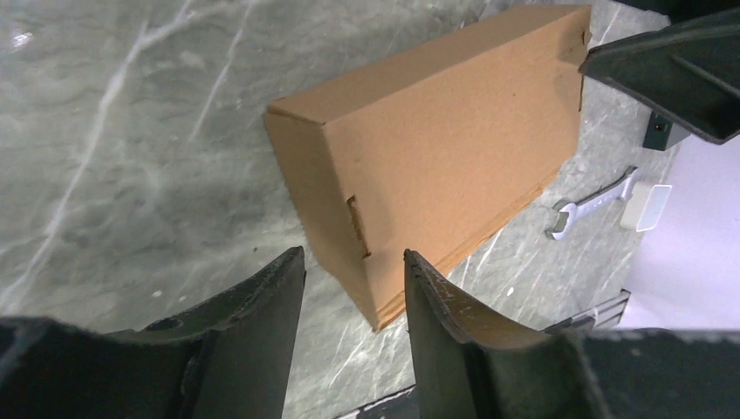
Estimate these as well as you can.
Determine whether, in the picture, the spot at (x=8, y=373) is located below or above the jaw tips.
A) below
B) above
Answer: A)
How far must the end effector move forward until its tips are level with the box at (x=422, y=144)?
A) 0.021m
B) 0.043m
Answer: B)
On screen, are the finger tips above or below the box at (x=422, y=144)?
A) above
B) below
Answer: B)
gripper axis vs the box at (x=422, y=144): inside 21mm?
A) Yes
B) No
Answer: B)
